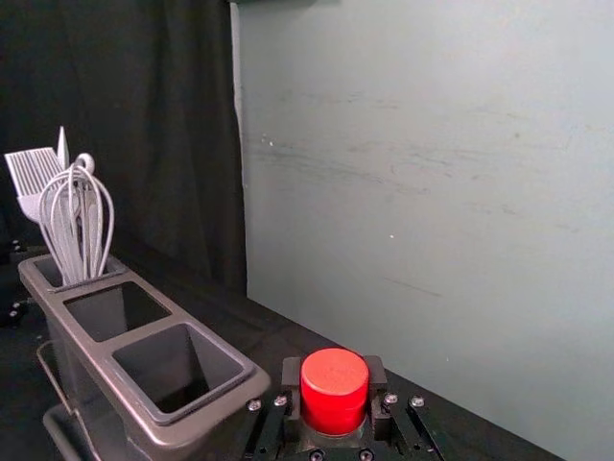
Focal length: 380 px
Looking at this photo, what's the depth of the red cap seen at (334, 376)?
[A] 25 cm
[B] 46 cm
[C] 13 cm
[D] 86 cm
C

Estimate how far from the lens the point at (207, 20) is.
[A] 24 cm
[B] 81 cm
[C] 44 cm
B

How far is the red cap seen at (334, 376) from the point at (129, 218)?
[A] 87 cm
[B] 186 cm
A

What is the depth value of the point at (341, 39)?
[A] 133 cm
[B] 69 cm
B

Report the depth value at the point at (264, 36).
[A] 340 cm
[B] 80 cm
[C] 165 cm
B

